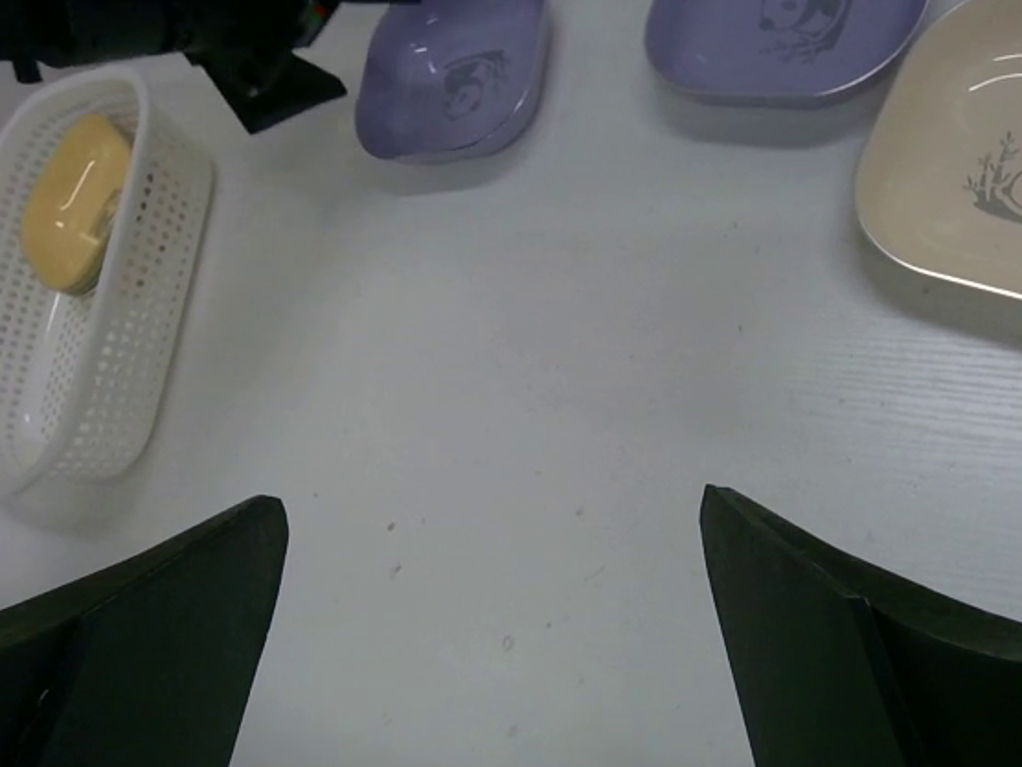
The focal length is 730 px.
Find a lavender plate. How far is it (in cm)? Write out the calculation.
Position in the image: (741, 35)
Edges: (646, 36), (908, 36)
Size in the image = 908 - 646 = 262 px
Physical size: about 13.4 cm
Distance from the camera = focal length * physical size / size in the image = 730 * 13.4 / 262 = 37.3 cm
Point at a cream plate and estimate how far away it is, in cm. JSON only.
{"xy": [982, 160], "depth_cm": 33.8}
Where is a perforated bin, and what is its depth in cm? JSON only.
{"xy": [43, 379], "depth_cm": 68.0}
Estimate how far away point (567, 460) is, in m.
0.408
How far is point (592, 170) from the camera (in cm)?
44.3
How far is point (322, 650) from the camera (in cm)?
46.0
